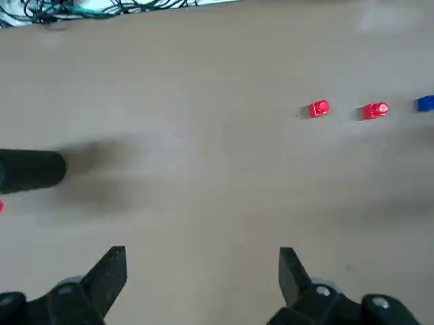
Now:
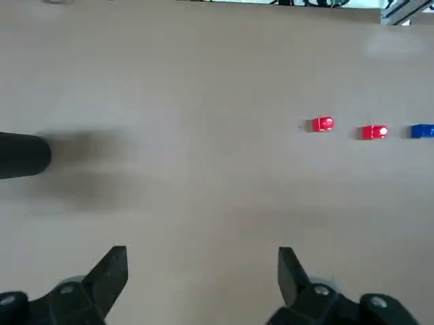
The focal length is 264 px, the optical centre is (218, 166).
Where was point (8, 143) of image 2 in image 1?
[24, 157]
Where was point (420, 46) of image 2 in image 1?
[415, 16]
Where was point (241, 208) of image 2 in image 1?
[247, 201]
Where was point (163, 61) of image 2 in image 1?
[157, 69]
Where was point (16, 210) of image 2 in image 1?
[41, 220]
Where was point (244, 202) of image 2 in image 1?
[249, 194]
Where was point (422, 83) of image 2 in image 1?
[422, 54]
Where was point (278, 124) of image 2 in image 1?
[274, 115]
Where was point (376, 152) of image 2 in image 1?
[379, 131]
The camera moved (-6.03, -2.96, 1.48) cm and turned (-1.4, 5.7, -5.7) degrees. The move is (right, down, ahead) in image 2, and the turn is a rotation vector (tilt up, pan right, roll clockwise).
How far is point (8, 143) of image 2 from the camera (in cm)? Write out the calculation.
Match in image 1: (24, 157)
Lens distortion: small
Corrected for the turn = (24, 157) rotated by (1.4, -5.7, 5.7) degrees = (-18, 127)
Parallax in x = -18 - 8 = -26 px
Pixels from centre = -18 - 218 = -236 px
Depth = (focal length · move right - pixels from centre · move ahead) / parallax = (264 · (-6.03) - (-236) · 1.48) / (-26) = (-1591.92 - (-349.28)) / (-26) = -1242.64 / (-26) = 47.8 cm
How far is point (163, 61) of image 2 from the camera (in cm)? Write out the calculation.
Match in image 1: (157, 69)
Lens distortion: small
Corrected for the turn = (157, 69) rotated by (1.4, -5.7, 5.7) degrees = (139, 52)
Parallax in x = 139 - 163 = -24 px
Pixels from centre = 139 - 218 = -79 px
Depth = (focal length · move right - pixels from centre · move ahead) / parallax = (264 · (-6.03) - (-79) · 1.48) / (-24) = (-1591.92 - (-116.92)) / (-24) = -1475 / (-24) = 61.5 cm
